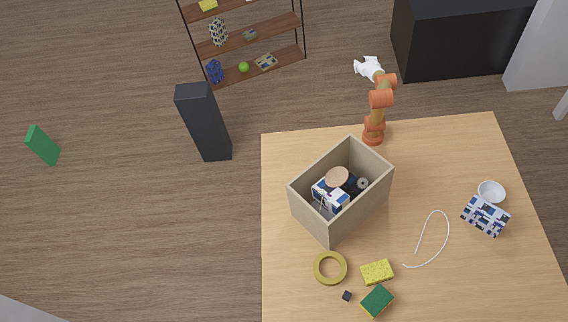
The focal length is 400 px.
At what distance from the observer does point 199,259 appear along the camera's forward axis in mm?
2275

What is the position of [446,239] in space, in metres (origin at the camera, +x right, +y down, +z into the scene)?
(0.553, 0.265, 1.357)

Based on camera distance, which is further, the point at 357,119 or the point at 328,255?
the point at 357,119

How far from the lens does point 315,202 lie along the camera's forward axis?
1.417 metres

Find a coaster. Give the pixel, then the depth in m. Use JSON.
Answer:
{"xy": [336, 176], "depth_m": 1.349}

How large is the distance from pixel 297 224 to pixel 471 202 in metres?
0.599

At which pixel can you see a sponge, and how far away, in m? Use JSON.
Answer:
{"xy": [376, 301], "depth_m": 1.235}

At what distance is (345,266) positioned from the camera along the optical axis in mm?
1323

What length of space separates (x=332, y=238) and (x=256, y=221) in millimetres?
1116

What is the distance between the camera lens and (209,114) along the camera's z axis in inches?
88.42

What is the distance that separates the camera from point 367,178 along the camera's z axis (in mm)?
1474

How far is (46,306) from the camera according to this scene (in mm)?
2223

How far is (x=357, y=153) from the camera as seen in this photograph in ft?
4.641

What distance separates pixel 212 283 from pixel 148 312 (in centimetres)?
36.9

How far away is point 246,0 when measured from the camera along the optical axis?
254.7 cm

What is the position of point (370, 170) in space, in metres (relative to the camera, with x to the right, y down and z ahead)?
(0.306, 0.032, 1.417)

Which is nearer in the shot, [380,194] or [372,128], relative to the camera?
[380,194]

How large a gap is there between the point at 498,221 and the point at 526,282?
0.202 m

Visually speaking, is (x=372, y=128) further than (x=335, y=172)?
Yes
